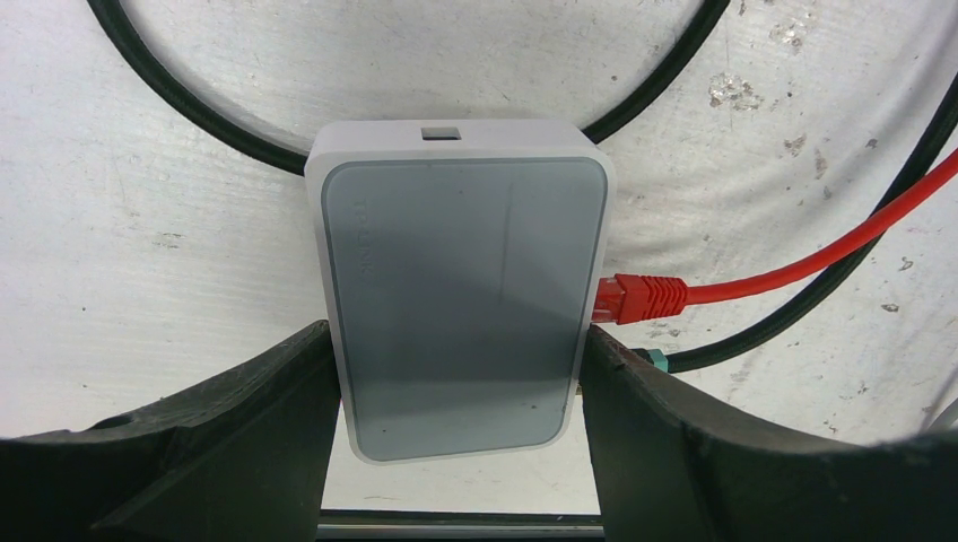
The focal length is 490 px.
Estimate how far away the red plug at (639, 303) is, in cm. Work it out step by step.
Physical size ≈ 1.3 cm
Edge pixels: (639, 276), (639, 320)
Apparent size = 320 - 276 = 44 px
Depth = focal length × physical size / apparent size = 490 × 1.3 / 44 = 14.5 cm
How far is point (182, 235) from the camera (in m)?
0.163
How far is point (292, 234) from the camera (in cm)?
16.8
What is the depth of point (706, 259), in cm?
20.0
